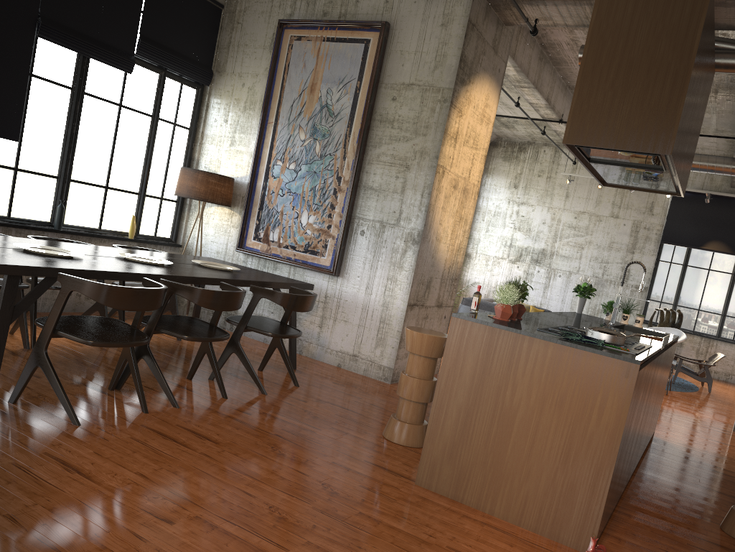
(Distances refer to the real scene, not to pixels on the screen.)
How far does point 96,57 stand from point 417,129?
3.84m

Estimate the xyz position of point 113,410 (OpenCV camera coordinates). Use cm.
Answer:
(-191, 85, 478)

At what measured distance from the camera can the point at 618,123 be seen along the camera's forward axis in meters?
3.99

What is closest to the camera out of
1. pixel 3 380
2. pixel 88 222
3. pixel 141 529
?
pixel 141 529

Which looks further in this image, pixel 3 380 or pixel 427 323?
pixel 427 323

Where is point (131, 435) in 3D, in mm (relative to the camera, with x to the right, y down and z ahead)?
(-1617, 950, 4364)

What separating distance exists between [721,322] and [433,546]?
1475 centimetres

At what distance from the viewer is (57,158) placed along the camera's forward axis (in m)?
7.40

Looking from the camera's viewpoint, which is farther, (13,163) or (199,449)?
(13,163)

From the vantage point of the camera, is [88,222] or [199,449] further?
[88,222]

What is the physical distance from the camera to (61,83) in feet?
23.8

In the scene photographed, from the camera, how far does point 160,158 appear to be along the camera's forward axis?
28.5 ft

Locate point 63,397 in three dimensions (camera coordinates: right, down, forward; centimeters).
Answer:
(-208, 69, 436)

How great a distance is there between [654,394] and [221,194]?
18.5 feet

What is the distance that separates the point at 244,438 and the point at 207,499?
1119 mm

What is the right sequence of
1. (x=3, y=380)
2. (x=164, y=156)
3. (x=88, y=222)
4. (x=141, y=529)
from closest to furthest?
(x=141, y=529)
(x=3, y=380)
(x=88, y=222)
(x=164, y=156)

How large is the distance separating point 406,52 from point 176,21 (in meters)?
3.13

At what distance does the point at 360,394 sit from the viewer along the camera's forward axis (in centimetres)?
679

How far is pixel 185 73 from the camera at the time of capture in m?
8.60

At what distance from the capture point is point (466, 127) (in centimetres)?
783

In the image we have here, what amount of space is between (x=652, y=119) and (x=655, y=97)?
0.14 metres

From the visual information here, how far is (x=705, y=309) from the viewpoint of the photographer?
15958 millimetres

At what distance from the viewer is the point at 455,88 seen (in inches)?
288
